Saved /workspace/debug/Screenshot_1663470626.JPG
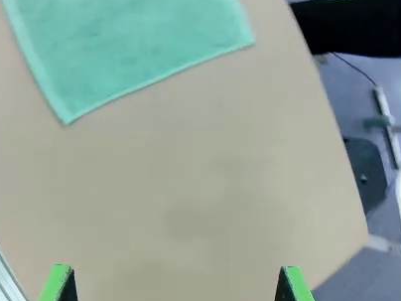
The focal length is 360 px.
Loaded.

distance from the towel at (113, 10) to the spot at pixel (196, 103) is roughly 18.5 cm
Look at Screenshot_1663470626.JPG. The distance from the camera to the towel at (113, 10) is 48.7 cm.
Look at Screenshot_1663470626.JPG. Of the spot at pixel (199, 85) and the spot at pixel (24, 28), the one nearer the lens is the spot at pixel (24, 28).
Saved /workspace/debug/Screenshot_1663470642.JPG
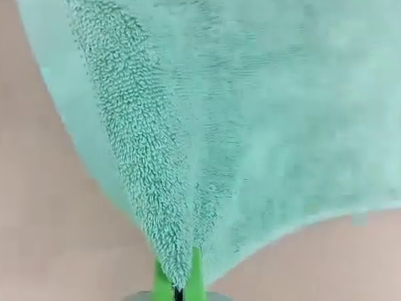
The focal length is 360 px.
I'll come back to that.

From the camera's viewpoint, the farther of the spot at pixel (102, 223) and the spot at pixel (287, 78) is the spot at pixel (102, 223).
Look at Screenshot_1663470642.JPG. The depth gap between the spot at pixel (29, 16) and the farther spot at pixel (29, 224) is 3.8 cm.
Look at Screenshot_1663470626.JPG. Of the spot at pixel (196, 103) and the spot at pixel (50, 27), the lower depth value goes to the spot at pixel (50, 27).
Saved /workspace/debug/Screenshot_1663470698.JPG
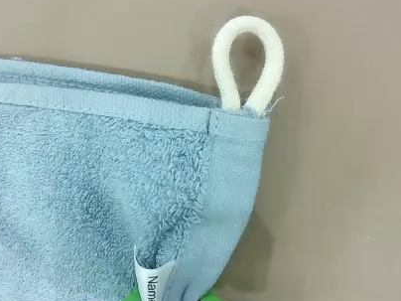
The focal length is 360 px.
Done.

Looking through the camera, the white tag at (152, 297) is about 10.9 cm away.
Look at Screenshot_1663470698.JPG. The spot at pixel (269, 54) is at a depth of 10.6 cm.
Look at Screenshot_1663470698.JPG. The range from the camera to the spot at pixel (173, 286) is 11.4 cm.
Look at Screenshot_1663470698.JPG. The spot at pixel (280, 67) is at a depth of 10.7 cm.
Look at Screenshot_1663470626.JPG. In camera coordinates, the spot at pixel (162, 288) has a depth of 50.8 cm.
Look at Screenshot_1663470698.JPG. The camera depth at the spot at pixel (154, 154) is 11.0 cm.
